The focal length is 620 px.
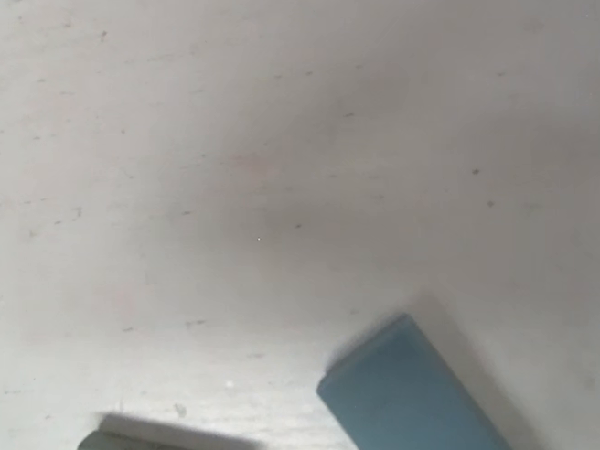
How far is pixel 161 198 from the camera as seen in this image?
14.8 centimetres

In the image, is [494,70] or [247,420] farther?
[247,420]

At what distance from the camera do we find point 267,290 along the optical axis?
14.6 centimetres

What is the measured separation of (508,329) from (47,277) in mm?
112

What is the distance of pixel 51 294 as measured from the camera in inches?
6.24

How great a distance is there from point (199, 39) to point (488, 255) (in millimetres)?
78

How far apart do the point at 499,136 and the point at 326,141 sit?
1.40 inches

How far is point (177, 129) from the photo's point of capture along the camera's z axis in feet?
0.475

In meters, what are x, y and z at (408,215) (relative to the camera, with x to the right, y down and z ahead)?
(0.023, -0.002, 0.137)

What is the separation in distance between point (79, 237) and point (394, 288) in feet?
0.261

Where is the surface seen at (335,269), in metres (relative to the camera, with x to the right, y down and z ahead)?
(0.007, 0.009, 0.142)

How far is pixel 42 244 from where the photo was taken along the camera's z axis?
157mm

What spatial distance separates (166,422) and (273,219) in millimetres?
57

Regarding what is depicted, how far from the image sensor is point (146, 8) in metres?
0.142

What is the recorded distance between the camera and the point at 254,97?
14.0 centimetres

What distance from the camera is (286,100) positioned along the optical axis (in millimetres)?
139

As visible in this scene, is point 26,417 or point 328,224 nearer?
point 328,224

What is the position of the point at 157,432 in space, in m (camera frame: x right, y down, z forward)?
(-0.037, 0.049, 0.157)

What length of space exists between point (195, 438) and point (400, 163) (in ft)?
0.265

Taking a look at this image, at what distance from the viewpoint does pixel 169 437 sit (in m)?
0.157

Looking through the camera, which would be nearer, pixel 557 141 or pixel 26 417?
pixel 557 141
